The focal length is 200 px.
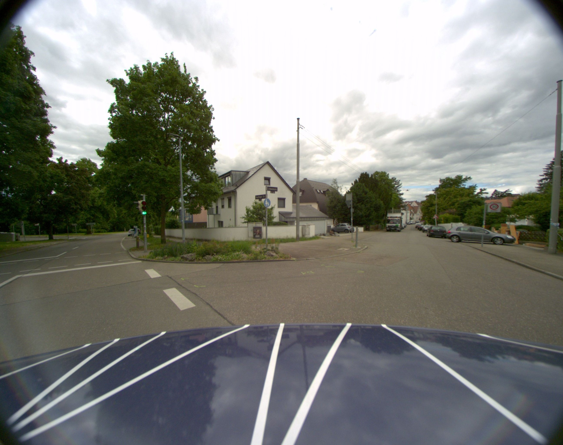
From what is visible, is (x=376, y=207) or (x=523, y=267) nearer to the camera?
(x=523, y=267)

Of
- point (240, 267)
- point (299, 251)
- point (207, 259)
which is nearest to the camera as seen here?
point (240, 267)

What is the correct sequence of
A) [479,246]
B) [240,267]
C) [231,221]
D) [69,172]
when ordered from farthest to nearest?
1. [69,172]
2. [231,221]
3. [479,246]
4. [240,267]

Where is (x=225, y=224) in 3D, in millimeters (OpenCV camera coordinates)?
(-7562, -61, 26020)

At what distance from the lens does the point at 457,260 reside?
27.8 ft

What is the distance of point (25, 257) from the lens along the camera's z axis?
43.9 ft

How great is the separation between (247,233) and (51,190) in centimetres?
1962

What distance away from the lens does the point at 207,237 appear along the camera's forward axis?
17.6 metres

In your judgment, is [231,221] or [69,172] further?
[69,172]

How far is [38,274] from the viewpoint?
737cm

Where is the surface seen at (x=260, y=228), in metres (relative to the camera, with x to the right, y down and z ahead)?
(-1.70, 0.25, 15.11)

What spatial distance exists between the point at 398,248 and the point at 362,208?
72.0ft

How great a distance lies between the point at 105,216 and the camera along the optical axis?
57.5 m

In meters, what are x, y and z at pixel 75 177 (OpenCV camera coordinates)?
(-31.90, -7.19, 30.38)

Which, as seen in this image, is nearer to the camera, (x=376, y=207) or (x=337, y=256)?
(x=337, y=256)

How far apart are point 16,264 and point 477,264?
21.9 metres

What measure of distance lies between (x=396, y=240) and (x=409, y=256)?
8.95m

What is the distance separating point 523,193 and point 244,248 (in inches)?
1771

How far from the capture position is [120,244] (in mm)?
21013

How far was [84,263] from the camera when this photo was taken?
9.56 m

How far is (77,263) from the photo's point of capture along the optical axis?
381 inches

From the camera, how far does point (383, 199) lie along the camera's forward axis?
38.0 metres

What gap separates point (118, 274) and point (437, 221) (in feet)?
203
